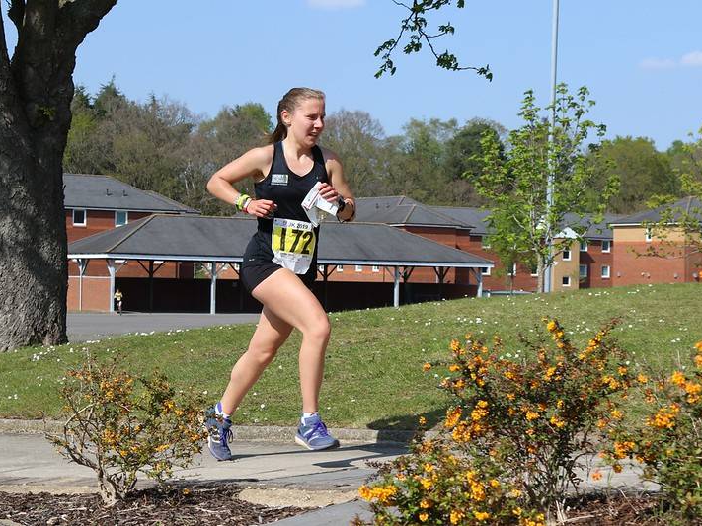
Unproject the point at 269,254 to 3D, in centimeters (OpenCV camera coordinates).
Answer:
(-52, -6, 1228)

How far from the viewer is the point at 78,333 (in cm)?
5706

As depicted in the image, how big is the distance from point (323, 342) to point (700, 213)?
197 feet

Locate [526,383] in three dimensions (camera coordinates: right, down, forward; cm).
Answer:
(76, 52, 841)

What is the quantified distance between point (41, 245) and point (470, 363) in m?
18.7

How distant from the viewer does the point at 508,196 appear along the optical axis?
239 feet

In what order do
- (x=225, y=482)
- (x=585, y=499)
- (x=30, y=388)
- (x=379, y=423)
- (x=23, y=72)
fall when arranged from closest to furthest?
(x=585, y=499) < (x=225, y=482) < (x=379, y=423) < (x=30, y=388) < (x=23, y=72)

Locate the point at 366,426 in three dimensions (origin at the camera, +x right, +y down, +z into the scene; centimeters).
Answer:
(13, 133, 1573)

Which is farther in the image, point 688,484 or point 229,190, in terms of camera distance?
point 229,190

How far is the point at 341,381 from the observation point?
1886 cm

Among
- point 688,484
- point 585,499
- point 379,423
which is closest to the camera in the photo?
point 688,484

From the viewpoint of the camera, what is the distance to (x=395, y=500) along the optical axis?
22.2ft

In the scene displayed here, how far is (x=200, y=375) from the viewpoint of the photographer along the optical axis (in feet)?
66.4

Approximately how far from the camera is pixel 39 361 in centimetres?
2322

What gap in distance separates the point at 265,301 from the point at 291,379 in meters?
6.95

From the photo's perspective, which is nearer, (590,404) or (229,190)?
(590,404)

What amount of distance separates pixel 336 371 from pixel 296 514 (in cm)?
1053

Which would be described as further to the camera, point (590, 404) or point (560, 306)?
point (560, 306)

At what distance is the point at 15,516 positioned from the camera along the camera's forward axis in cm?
949

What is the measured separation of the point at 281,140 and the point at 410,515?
607 cm

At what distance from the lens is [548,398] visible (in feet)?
27.3

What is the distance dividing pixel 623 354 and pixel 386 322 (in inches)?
695

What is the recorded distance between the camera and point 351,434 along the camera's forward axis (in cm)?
1543
